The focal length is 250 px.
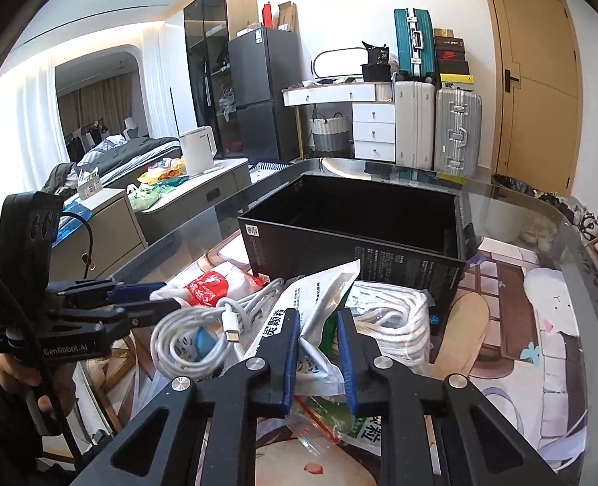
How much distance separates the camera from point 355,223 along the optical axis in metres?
0.281

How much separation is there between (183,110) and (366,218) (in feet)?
11.082

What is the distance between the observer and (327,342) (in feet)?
0.380

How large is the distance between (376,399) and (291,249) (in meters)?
0.141

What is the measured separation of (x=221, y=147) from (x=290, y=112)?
1082mm

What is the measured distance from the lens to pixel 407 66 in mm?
1323

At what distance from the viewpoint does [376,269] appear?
0.521 feet

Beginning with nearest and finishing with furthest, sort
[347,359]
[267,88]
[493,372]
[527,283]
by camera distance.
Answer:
[347,359], [493,372], [527,283], [267,88]

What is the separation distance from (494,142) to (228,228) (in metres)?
2.331

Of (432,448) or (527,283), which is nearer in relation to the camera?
(432,448)

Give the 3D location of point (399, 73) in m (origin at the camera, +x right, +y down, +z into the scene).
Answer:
(0.709, -1.280, 1.405)

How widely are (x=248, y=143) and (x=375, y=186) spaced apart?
2464mm

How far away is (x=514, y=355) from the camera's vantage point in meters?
0.125

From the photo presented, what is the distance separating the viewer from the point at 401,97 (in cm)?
145.5

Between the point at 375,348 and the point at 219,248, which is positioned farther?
the point at 219,248

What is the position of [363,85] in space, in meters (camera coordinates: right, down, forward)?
(0.466, -1.215, 1.558)

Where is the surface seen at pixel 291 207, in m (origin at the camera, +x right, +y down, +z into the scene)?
(-0.008, -0.039, 0.273)

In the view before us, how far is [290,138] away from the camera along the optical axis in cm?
227.8

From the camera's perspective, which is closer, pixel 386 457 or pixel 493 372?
pixel 386 457

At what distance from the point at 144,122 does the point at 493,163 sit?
4720mm

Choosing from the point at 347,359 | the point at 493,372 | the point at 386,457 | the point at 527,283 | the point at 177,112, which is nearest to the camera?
the point at 386,457

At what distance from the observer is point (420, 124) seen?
4.873 ft

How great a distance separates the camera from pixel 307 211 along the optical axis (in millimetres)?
298
